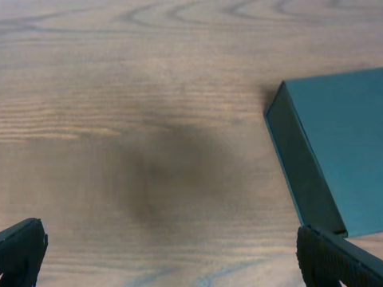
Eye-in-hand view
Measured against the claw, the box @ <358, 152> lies right.
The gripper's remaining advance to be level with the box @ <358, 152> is 16.3 cm.
